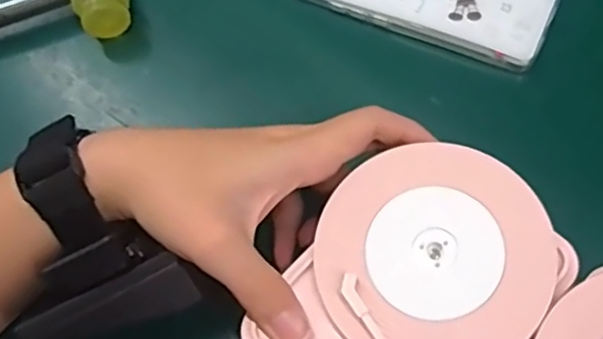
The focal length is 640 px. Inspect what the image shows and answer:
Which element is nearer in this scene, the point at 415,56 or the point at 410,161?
the point at 410,161

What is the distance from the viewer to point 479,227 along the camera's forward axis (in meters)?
0.272

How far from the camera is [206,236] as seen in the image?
0.258 metres

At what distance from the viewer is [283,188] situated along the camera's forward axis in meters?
0.277

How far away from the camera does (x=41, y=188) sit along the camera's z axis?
0.278 metres

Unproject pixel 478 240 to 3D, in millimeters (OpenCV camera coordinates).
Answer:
(77, 31, 269)

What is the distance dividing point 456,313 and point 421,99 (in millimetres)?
145

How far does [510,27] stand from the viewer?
36.0 cm

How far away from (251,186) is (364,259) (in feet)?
0.186

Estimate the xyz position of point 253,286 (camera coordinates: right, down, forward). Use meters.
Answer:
(-0.018, 0.046, 0.260)

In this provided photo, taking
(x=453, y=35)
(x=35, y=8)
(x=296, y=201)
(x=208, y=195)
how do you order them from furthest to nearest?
(x=35, y=8)
(x=453, y=35)
(x=296, y=201)
(x=208, y=195)

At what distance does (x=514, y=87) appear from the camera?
1.154ft

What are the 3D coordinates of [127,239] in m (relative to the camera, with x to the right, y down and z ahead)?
(-0.070, 0.029, 0.277)

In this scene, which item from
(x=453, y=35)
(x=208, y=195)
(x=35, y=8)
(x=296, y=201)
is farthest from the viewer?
(x=35, y=8)

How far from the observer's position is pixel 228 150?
0.911ft

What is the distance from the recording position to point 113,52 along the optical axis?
407 millimetres

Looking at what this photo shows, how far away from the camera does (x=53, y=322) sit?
0.914ft

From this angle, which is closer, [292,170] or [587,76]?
[292,170]

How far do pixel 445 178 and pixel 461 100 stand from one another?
0.090m

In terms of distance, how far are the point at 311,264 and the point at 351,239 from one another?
2.0 cm

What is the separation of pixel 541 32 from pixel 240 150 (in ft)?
0.645

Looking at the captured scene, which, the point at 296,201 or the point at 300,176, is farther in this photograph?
the point at 296,201

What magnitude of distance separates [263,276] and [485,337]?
93 mm
